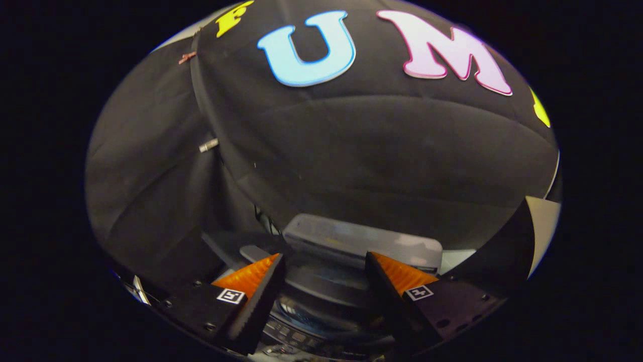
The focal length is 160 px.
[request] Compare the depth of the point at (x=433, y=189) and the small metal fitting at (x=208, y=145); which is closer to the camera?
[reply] the point at (x=433, y=189)
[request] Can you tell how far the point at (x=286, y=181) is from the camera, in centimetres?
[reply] 72.8 centimetres
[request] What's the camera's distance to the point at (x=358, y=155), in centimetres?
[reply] 50.3 centimetres
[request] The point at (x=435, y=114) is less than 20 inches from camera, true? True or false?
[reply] true
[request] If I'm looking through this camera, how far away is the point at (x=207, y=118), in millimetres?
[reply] 603 millimetres
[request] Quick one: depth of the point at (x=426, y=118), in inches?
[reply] 13.2 inches
